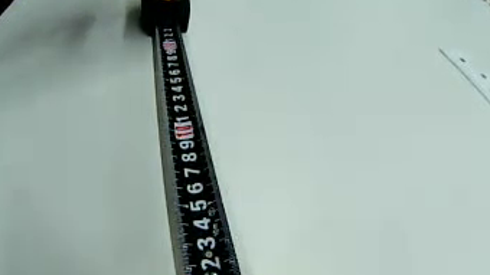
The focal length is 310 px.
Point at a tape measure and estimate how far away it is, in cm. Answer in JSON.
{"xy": [203, 244], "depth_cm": 12.6}
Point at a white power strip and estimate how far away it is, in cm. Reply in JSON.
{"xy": [479, 78], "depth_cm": 26.1}
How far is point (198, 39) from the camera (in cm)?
27.0
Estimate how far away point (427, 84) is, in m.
0.241
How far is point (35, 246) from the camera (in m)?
0.134
